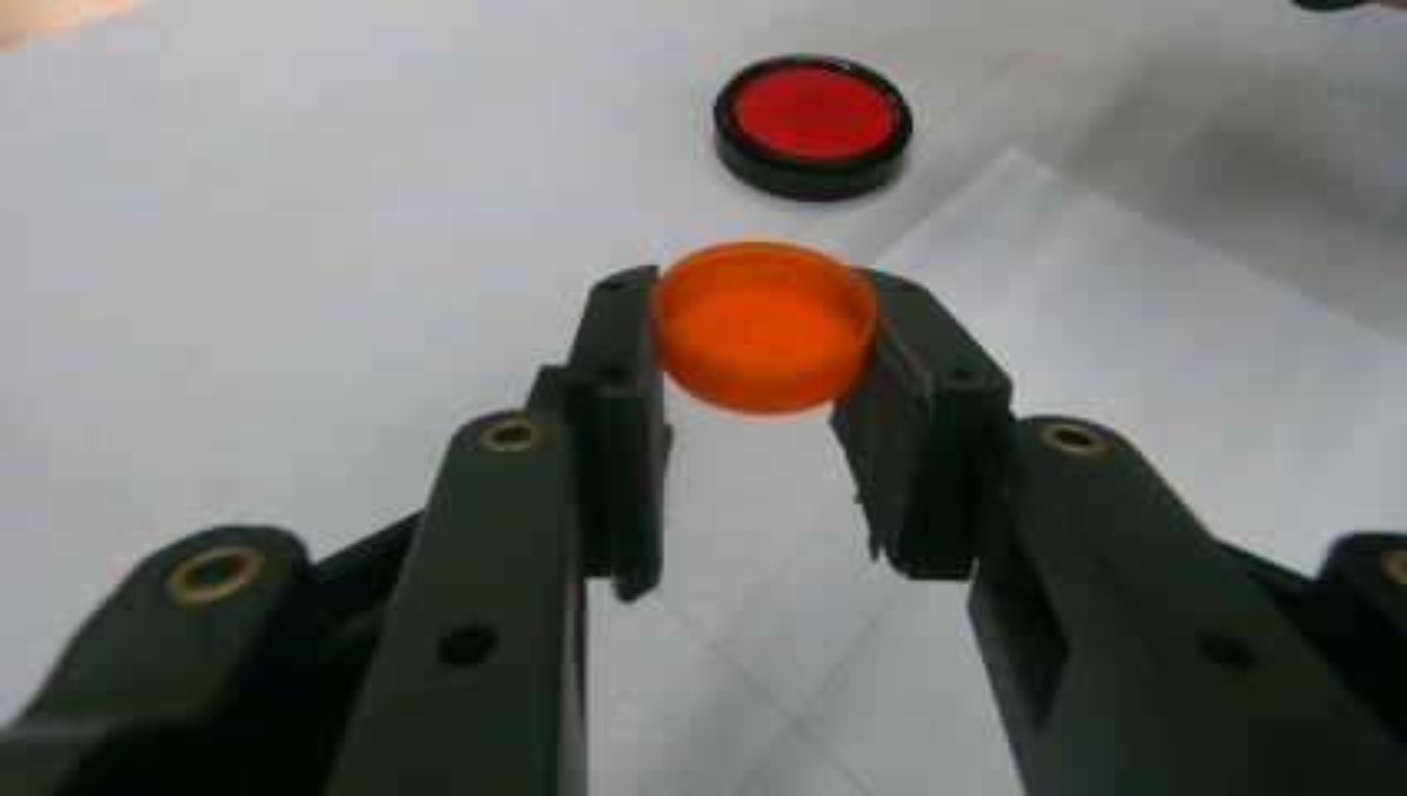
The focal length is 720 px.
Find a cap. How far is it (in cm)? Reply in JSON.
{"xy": [814, 124], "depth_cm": 24.7}
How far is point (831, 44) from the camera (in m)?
0.30
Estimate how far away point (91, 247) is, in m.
0.22
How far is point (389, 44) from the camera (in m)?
0.29
